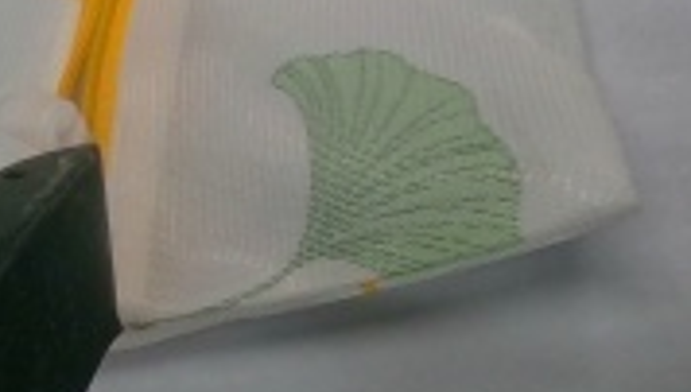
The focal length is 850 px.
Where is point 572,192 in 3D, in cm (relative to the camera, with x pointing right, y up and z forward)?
(3.5, 0.1, 12.8)

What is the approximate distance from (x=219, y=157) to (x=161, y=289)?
0.081 ft

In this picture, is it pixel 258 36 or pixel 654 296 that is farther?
pixel 258 36

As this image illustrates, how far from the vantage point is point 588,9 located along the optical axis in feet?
0.491

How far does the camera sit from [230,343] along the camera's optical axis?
13.3cm

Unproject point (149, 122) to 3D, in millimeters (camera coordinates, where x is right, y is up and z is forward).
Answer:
(-35, 13, 152)

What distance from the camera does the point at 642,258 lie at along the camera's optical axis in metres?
0.126

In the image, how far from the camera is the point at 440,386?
0.405 ft

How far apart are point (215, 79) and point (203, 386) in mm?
55

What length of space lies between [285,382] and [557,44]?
2.88 inches

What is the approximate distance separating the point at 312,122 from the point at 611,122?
49mm

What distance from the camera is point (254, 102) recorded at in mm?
149

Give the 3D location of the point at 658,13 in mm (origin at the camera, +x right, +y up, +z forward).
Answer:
(56, 32, 146)

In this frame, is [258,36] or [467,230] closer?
[467,230]

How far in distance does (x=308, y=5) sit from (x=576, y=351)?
80 millimetres

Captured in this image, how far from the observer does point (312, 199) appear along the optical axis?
0.136 meters

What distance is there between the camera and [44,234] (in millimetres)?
81

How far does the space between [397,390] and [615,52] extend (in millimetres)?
69

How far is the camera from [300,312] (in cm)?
13.3

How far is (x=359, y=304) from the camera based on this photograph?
0.132 m
